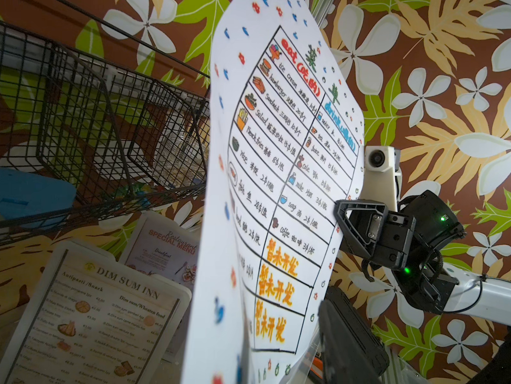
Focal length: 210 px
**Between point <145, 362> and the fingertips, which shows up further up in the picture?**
the fingertips

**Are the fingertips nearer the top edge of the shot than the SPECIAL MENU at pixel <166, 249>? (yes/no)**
no

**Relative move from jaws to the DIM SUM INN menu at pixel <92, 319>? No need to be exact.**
24 cm to the left, 17 cm down, 11 cm forward

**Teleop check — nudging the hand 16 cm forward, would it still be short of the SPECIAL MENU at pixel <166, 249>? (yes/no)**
yes

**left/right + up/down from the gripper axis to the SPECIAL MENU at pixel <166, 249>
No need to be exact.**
21 cm to the left, 17 cm down

